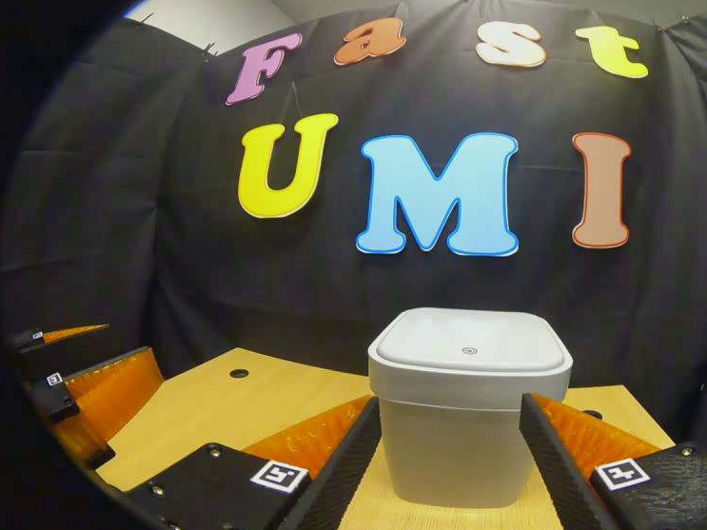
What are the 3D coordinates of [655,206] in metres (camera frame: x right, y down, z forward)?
(0.672, -0.167, 0.424)

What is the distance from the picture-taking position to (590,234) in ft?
1.642

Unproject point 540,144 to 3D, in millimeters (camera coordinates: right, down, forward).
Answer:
(378, -307, 513)

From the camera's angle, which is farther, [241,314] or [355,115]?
[241,314]

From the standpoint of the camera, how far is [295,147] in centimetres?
73.4

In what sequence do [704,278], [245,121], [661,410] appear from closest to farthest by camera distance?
[704,278] → [661,410] → [245,121]

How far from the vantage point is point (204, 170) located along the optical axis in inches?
33.61

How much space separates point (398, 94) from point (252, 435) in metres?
0.885

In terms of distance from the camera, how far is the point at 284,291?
2.608ft

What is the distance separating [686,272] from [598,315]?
268mm

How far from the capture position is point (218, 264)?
865 millimetres

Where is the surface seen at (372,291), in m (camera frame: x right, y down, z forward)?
(0.043, 0.070, 0.699)

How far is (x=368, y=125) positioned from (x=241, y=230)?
46.0cm

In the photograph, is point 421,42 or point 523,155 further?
point 421,42

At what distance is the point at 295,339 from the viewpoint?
81.6 cm

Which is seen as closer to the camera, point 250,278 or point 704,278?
point 704,278

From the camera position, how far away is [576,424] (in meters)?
0.084

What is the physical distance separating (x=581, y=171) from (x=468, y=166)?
25.6 centimetres

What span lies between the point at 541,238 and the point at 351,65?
73.0cm

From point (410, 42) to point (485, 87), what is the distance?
28.5cm

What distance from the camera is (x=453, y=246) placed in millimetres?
597

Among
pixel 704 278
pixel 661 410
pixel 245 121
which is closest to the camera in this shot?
pixel 704 278

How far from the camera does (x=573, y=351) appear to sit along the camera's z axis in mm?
559
